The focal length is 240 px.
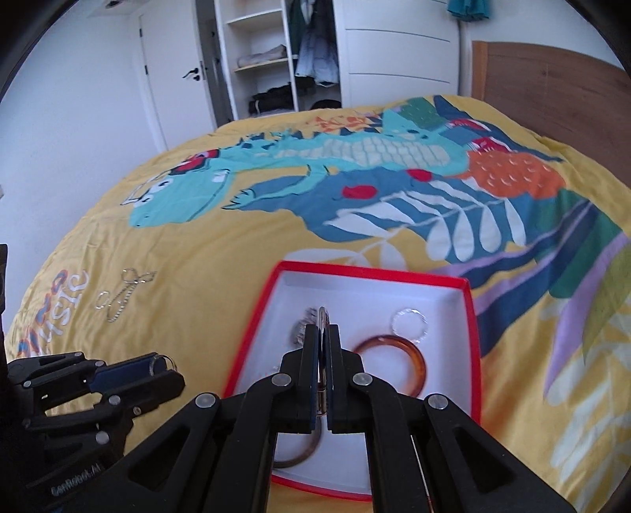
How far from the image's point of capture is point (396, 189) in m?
0.399

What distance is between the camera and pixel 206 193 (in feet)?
1.597

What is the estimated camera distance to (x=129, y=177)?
78.8 centimetres

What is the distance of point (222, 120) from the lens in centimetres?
154.3

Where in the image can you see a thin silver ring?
(410, 324)

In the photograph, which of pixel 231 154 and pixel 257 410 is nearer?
pixel 257 410

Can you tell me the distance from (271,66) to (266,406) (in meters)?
1.947

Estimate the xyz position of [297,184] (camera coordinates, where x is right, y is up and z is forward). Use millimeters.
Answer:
(-46, 161, 445)

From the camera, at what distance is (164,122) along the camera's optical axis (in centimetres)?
161.5

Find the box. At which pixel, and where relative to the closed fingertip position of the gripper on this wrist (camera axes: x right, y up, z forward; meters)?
(371, 272), offset (0.049, 0.033, 0.112)

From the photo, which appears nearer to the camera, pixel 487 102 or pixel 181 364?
pixel 181 364

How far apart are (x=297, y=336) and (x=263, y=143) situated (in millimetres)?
660

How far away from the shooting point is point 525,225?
0.930 ft

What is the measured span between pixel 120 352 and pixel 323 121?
36.69 inches

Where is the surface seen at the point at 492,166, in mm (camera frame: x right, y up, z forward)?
(367, 221, 392)

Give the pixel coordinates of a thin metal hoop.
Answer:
(323, 314)

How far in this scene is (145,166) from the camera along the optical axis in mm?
849

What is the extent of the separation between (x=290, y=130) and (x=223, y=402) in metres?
0.878

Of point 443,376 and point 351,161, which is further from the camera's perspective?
point 351,161

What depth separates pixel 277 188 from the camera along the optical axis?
0.443m
